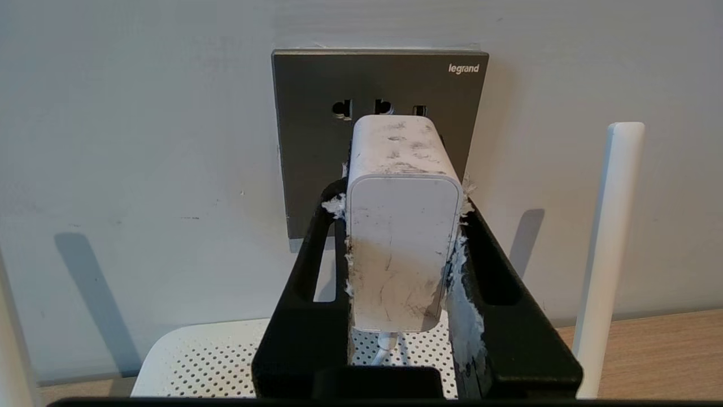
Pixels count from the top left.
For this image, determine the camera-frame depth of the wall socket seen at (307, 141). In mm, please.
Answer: Estimated at 149 millimetres.
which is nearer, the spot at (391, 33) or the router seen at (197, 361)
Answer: The spot at (391, 33) is nearer the lens.
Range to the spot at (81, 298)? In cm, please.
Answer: It's roughly 19.2 centimetres from the lens.
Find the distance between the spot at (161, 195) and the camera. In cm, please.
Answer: That's 16.5 centimetres.
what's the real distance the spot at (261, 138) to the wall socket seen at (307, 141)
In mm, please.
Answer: The distance is about 21 millimetres.
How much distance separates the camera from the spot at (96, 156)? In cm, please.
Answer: Close to 15.1 centimetres.
